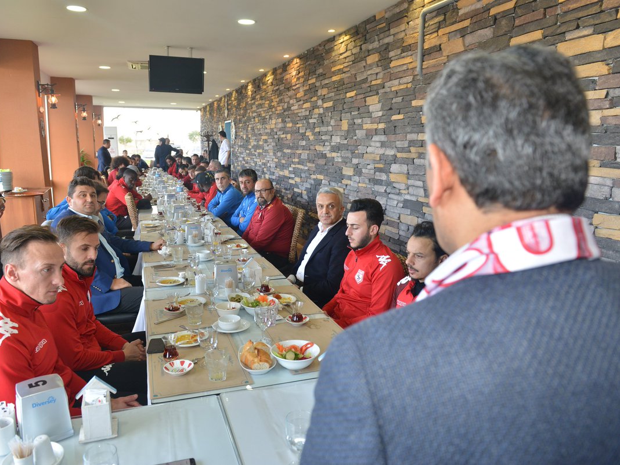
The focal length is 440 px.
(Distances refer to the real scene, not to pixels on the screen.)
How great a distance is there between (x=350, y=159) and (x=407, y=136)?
51.2 inches

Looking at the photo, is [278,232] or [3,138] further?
[3,138]

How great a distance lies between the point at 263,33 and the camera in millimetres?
6257

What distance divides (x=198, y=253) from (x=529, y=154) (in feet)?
10.6

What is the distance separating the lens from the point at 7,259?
1701 millimetres

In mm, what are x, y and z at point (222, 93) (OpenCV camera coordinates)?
(-2819, -4441, 13915)

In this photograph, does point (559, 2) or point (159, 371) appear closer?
point (159, 371)

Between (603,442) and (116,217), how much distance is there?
6864 millimetres

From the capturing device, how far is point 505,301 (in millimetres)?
561

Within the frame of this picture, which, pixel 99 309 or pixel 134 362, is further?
pixel 99 309

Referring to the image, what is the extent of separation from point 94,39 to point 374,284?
6.36 m

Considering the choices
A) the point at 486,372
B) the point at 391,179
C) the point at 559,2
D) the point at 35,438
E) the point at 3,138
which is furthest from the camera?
the point at 3,138

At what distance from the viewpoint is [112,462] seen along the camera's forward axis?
1196 mm

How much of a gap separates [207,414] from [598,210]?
2.50m

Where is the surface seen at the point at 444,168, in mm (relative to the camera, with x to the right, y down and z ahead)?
(190, -91, 623)

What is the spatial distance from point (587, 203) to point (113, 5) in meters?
5.20

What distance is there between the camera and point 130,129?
81.6 feet

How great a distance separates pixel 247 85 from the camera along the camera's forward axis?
452 inches

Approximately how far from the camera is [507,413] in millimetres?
555

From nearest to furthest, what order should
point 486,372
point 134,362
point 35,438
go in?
point 486,372 < point 35,438 < point 134,362

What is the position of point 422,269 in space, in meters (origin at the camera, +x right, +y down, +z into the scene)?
(0.61, 0.20, 2.38)

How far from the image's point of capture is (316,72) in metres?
6.84

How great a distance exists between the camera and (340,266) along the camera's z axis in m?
3.52
